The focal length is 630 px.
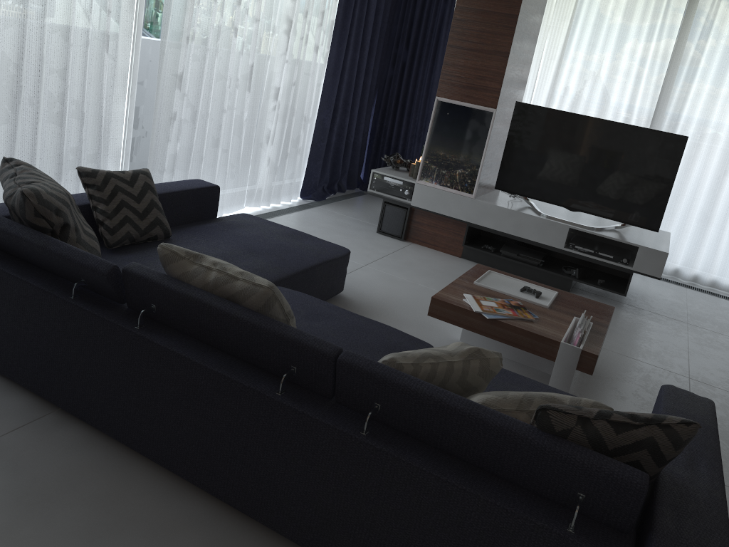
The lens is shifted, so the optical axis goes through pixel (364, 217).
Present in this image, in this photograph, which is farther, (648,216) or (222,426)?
(648,216)

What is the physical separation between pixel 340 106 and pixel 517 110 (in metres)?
1.86

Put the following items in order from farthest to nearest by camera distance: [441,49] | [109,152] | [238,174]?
[441,49], [238,174], [109,152]

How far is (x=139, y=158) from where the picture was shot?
4268mm

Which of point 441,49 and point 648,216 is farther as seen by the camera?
point 441,49

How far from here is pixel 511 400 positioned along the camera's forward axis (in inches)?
66.6

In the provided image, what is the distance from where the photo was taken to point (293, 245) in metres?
3.53

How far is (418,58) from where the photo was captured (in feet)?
21.1

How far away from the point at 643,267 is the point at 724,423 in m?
1.46

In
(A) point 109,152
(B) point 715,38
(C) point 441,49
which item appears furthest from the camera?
(C) point 441,49

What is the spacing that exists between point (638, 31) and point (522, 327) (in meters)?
3.84

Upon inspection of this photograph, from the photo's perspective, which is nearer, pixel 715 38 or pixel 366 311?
pixel 366 311

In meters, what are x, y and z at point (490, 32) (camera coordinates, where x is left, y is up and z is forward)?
(-0.95, 1.38, 4.70)

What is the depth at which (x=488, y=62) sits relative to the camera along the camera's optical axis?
474 centimetres

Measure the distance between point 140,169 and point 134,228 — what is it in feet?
1.19

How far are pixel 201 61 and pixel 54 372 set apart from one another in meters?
2.56

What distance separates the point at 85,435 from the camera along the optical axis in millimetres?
2137

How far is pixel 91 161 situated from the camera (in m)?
3.71

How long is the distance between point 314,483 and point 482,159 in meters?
3.47

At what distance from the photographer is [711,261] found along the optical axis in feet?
18.3

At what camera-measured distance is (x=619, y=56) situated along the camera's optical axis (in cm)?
567

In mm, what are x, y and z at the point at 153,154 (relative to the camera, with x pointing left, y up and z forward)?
(1376, 412, 4100)

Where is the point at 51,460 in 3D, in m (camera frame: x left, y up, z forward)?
(0.99, -0.77, 1.99)
